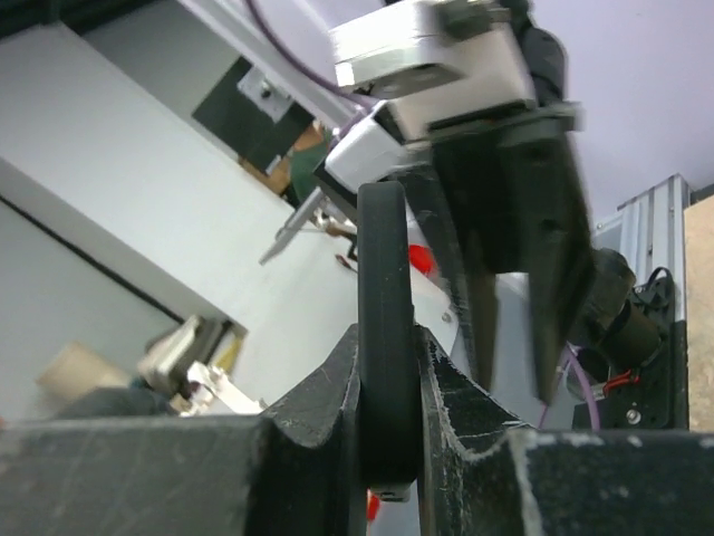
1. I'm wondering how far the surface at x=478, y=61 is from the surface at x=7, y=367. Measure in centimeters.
That's roughly 270.7 cm.
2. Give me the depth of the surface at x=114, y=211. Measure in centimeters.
Around 256.3 cm.
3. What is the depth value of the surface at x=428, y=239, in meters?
0.231 m.
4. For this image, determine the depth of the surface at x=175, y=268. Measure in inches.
It's roughly 102.5 in from the lens.
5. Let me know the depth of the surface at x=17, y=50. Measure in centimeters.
It's 265.3 cm away.
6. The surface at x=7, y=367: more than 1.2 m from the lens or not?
Yes
